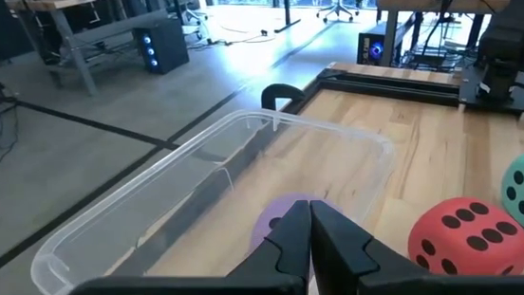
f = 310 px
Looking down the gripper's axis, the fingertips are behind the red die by 137 millimeters.
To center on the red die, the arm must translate right.
